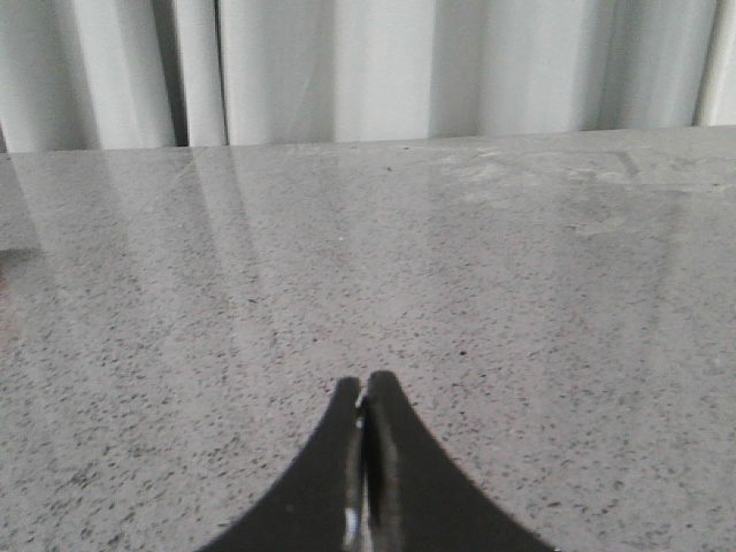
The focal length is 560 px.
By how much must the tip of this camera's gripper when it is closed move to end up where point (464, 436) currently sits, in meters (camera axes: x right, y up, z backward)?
(0.037, -0.037, -0.109)

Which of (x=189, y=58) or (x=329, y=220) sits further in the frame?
(x=189, y=58)

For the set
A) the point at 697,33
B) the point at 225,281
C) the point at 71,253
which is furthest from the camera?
the point at 697,33

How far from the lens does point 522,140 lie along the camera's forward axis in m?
0.625

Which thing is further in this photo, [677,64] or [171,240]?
[677,64]

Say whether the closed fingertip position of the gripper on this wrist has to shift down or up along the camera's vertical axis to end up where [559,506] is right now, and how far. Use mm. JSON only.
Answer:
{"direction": "down", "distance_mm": 51}

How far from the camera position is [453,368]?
10.38 inches

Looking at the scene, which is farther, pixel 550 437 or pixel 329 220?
pixel 329 220

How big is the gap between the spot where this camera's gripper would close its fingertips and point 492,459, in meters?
0.116

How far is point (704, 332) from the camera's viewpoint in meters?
0.282

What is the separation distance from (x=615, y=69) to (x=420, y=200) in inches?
13.32

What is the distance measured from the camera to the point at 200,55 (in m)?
0.605

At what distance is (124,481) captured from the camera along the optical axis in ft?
0.696

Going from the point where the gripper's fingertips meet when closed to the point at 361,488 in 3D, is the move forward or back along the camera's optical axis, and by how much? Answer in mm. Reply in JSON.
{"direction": "back", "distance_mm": 34}

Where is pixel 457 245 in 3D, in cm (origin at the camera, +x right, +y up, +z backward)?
(6.4, 1.2, -38.7)

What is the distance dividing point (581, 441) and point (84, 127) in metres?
0.657

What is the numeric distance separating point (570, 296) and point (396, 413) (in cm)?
25.0

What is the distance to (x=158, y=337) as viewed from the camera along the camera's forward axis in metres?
0.298

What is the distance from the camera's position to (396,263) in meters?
0.365

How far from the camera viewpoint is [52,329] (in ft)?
1.015

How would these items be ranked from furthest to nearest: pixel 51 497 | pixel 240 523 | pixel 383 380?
pixel 51 497, pixel 383 380, pixel 240 523

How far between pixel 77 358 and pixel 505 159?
42.6 centimetres

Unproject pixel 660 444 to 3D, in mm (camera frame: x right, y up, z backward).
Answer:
(113, -69, -217)

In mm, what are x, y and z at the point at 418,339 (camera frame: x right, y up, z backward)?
(27, -39, -286)

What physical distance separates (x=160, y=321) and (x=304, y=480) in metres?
0.258

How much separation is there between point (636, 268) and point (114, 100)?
0.558 m

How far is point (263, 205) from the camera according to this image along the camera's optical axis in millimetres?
473
